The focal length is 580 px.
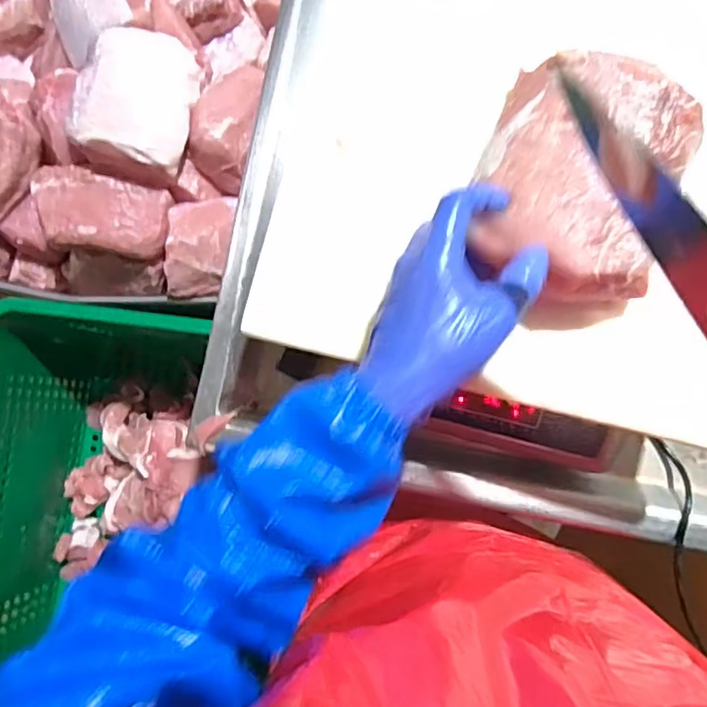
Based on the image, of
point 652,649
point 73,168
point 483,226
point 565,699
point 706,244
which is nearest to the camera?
point 565,699

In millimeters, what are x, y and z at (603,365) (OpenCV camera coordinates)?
(171, 8, 397)

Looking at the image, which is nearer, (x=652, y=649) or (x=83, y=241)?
(x=652, y=649)

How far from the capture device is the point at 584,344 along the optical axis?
1.323ft

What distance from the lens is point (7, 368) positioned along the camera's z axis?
0.711m

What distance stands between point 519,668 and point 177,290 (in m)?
0.588

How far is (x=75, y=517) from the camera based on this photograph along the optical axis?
87.5cm

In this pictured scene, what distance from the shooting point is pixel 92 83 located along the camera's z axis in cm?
63.1

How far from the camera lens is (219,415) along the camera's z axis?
54.6 centimetres

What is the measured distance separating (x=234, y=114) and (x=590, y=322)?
47.8 centimetres

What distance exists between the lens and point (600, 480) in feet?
1.705

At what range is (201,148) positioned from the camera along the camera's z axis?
2.165 feet

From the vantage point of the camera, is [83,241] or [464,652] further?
[83,241]

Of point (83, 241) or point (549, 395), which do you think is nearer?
point (549, 395)

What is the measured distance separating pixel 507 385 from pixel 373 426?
0.416 feet

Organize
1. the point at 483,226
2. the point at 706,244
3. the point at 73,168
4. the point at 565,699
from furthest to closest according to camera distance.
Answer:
the point at 73,168
the point at 483,226
the point at 706,244
the point at 565,699

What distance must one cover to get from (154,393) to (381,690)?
77.4cm

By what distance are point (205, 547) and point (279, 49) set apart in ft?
1.589

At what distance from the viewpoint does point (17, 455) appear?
2.450 feet

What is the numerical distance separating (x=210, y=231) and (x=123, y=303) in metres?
0.179

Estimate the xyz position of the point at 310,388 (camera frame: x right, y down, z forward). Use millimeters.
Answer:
(-25, 20, 339)

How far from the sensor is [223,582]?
0.314m

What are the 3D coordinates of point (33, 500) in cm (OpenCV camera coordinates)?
(-43.6, 19.9, 79.0)
